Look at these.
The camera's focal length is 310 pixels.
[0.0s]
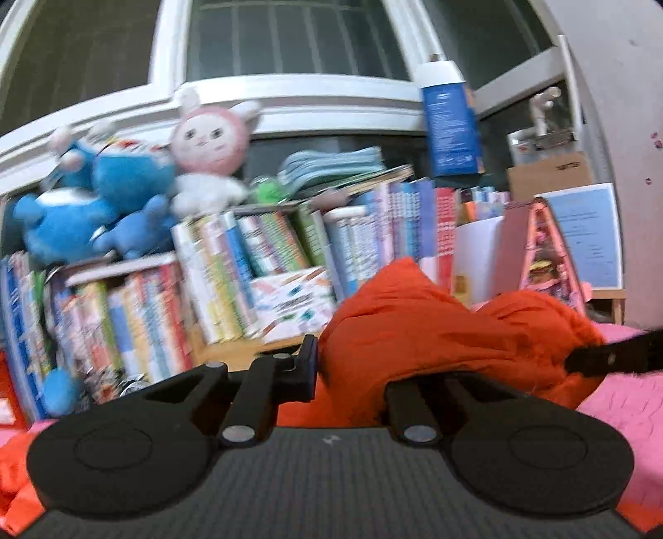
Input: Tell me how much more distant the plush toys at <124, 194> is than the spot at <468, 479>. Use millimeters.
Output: 364 mm.
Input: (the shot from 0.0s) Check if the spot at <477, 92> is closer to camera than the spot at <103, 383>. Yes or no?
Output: No.
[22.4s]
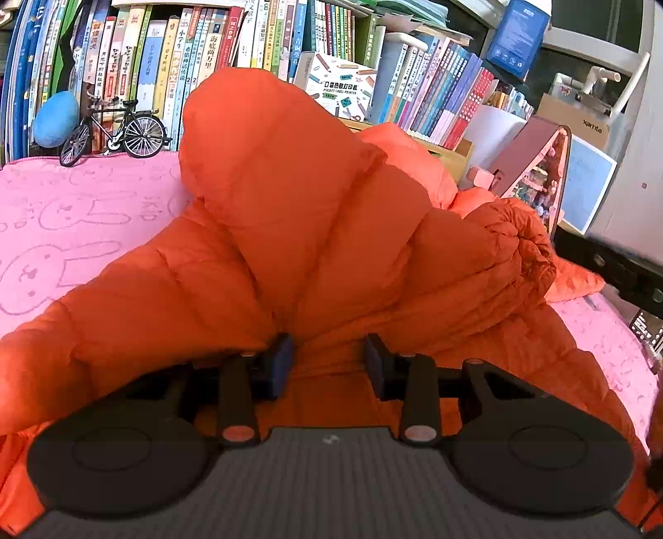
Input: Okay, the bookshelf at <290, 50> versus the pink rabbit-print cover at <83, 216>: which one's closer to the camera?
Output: The pink rabbit-print cover.
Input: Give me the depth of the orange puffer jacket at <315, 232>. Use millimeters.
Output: 135 mm.
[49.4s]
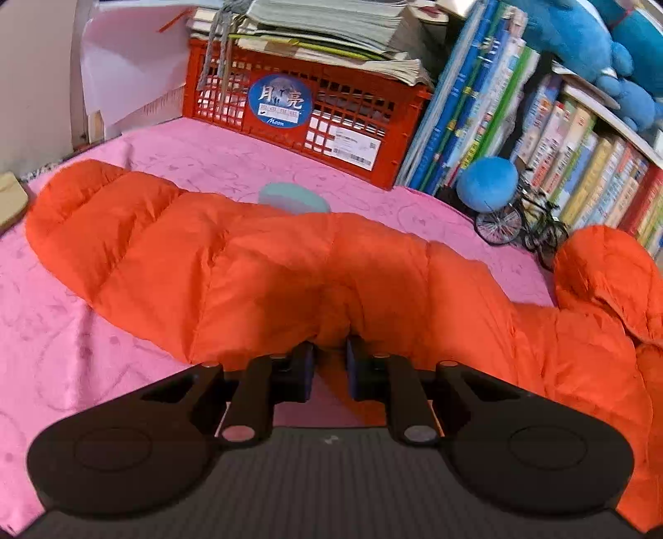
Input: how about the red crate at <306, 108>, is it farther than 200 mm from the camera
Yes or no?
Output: Yes.
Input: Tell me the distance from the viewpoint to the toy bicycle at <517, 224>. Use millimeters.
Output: 336 mm.
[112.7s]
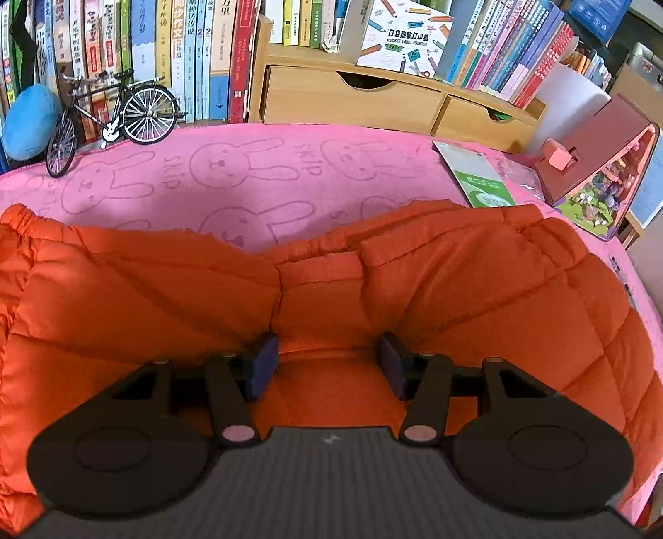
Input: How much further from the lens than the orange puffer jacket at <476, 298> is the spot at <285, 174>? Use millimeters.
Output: 143 mm.
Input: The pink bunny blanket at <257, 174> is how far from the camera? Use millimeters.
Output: 267 mm.
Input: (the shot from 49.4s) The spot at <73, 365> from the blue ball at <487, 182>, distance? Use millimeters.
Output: 405 mm.
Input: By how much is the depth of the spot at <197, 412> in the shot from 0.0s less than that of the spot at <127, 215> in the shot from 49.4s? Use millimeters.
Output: 104 mm.
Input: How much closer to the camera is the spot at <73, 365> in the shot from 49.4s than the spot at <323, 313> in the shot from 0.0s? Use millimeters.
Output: 356 mm.
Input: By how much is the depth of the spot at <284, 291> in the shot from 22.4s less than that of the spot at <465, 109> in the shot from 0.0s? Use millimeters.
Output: 403 mm.
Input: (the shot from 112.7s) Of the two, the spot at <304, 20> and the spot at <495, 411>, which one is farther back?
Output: The spot at <304, 20>.
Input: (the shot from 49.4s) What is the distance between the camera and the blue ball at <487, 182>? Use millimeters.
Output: 316 mm.
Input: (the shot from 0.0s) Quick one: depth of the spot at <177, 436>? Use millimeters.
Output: 53 mm.
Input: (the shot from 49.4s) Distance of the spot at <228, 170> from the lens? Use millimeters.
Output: 318 mm.
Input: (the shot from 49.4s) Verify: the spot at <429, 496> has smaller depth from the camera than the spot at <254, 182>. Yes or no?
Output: Yes.
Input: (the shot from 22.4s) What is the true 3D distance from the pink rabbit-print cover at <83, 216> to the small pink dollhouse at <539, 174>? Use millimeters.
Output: 658 mm.
